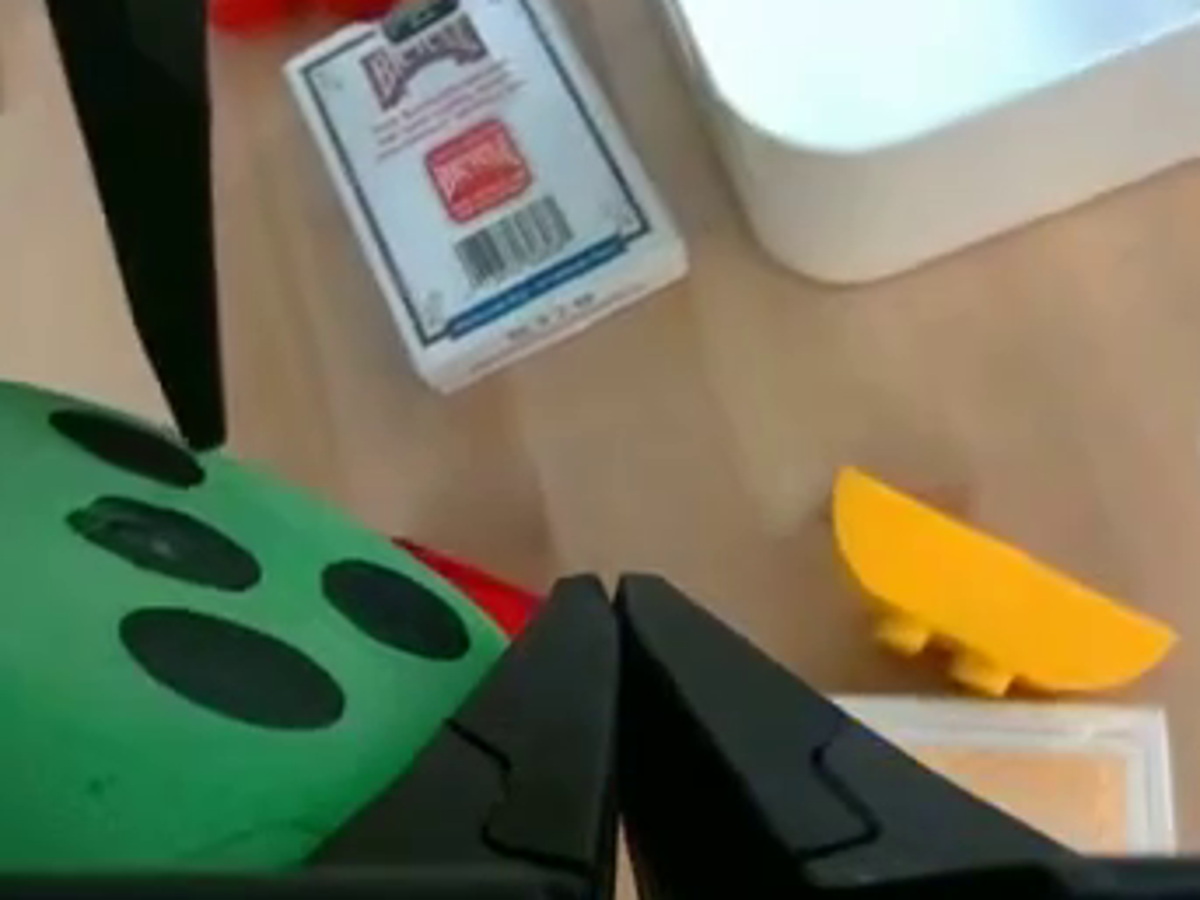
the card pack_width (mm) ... 66
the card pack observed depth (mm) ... 269
